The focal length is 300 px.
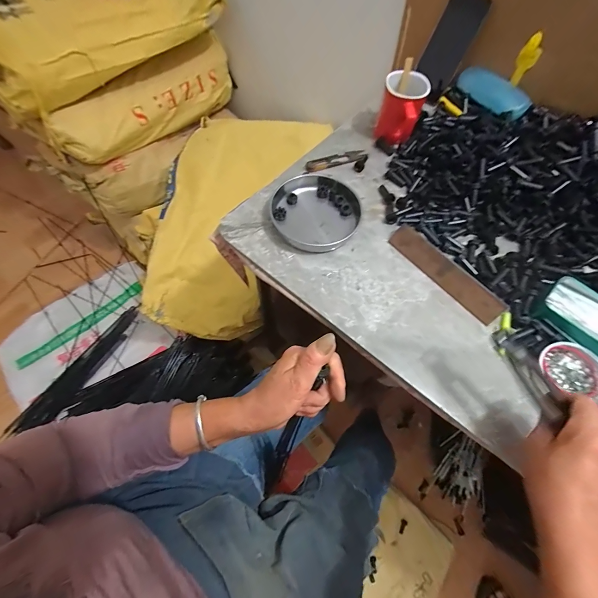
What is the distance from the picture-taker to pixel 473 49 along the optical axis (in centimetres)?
60.2

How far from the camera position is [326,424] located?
1.086m

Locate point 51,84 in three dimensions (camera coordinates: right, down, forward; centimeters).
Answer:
(-61.9, -53.5, 74.3)

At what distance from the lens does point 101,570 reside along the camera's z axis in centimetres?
22.3

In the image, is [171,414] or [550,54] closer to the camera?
[171,414]

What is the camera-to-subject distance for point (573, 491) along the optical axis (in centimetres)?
24.6

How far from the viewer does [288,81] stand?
117.0 cm

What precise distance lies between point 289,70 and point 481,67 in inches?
30.71

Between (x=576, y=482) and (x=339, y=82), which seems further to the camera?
(x=339, y=82)

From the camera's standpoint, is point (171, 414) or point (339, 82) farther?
point (339, 82)

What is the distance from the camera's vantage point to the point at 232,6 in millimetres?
924

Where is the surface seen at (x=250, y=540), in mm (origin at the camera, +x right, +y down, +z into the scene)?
(-66, 330, 407)

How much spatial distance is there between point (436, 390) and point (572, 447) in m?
0.135

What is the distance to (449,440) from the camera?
3.467 ft

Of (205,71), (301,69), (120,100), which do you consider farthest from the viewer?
(301,69)

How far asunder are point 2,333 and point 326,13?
186.7 centimetres

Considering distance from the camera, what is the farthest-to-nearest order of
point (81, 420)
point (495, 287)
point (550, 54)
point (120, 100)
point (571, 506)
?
1. point (120, 100)
2. point (550, 54)
3. point (495, 287)
4. point (81, 420)
5. point (571, 506)

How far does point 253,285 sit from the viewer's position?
885 millimetres

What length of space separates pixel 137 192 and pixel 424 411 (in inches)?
50.96

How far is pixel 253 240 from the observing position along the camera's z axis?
1.536 ft

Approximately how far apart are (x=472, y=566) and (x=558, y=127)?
1209 mm

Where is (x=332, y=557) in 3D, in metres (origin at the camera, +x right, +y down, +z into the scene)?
(0.048, 0.378, 0.436)
